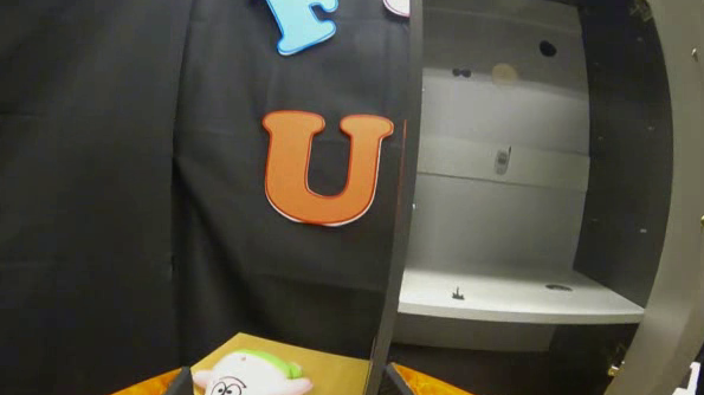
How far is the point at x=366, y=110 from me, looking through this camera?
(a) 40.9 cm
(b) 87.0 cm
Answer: (b)
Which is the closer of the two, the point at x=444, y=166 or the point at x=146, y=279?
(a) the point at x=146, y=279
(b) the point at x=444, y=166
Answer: (b)
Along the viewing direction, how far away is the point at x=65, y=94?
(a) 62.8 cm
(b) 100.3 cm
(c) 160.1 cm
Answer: (a)
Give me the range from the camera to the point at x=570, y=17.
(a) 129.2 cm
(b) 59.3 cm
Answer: (b)
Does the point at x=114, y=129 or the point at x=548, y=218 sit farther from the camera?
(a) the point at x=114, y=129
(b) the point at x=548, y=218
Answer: (a)
